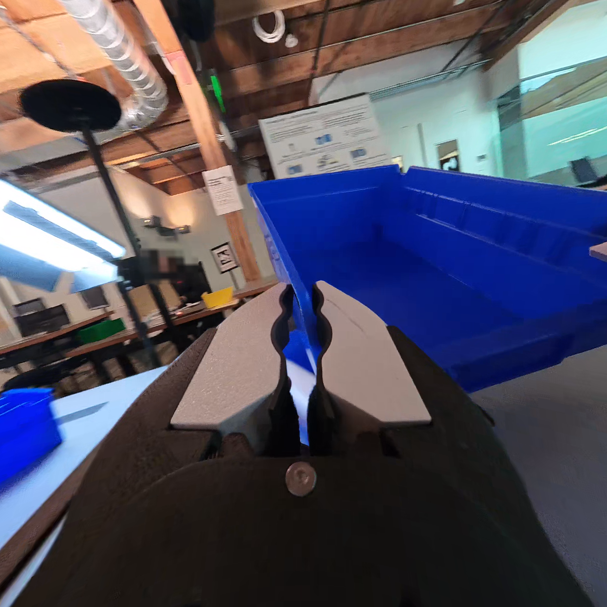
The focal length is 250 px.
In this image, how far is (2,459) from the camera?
16.33 inches

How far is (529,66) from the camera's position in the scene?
3.95 metres

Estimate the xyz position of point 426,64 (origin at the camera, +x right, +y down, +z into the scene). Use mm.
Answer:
(2013, -3929, 4184)

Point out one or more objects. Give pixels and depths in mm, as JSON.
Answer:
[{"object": "grey table", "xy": [542, 476], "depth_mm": 243}, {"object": "blue bin", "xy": [443, 262], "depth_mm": 289}]

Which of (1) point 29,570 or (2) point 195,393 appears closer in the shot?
(2) point 195,393

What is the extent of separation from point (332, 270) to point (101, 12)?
101.31 inches

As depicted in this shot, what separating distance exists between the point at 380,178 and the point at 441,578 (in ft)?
1.26

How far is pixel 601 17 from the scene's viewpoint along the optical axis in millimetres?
3860

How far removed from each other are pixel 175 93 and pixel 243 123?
164.6 cm

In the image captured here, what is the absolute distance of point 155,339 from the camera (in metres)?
1.90

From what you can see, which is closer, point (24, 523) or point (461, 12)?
point (24, 523)

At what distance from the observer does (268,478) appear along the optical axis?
0.162 ft

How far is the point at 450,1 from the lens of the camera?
3.42 meters

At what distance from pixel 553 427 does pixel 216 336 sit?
389 millimetres

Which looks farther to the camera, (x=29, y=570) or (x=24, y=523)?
(x=24, y=523)

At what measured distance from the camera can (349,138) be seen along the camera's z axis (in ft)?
2.04

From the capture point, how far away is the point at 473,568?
39 millimetres

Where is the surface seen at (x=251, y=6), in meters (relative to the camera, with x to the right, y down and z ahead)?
(-0.486, -2.792, 2.397)
